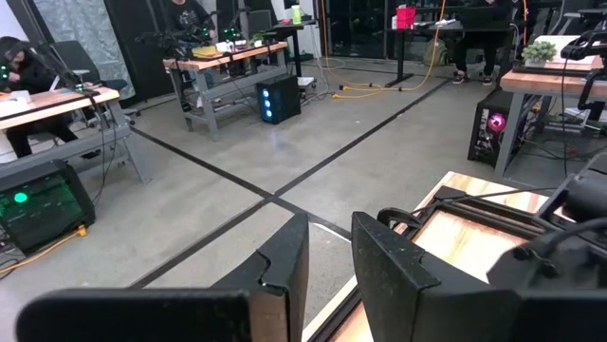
Give the depth of pixel (581, 237) relative to the camera.
about 0.27 m
Which is the more faraway one, pixel (21, 240) or pixel (151, 26)?
pixel (151, 26)
Could you work out the distance between pixel (430, 82) and pixel (21, 240)?
about 5.02 m
Can you tell me which is farther away, pixel (430, 82) or pixel (267, 249)?
pixel (430, 82)
Distance from camera: which is greater, pixel (416, 62) or pixel (301, 320)?
pixel (416, 62)
